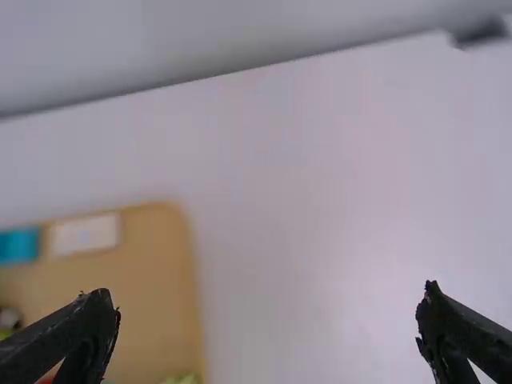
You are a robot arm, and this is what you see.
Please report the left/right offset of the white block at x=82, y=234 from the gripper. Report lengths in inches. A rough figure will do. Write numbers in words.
seven inches left

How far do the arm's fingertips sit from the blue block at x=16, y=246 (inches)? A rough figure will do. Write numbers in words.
twelve inches

